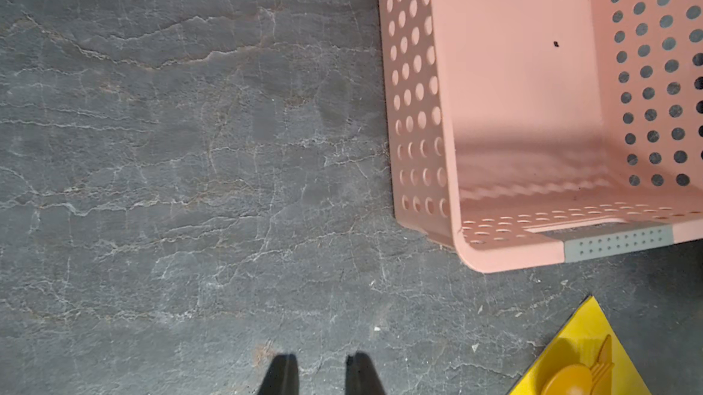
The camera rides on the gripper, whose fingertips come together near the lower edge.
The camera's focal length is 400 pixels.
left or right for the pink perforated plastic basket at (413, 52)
right
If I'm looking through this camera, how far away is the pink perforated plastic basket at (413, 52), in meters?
0.230
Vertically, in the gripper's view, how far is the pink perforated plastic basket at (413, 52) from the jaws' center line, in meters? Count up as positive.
0.032
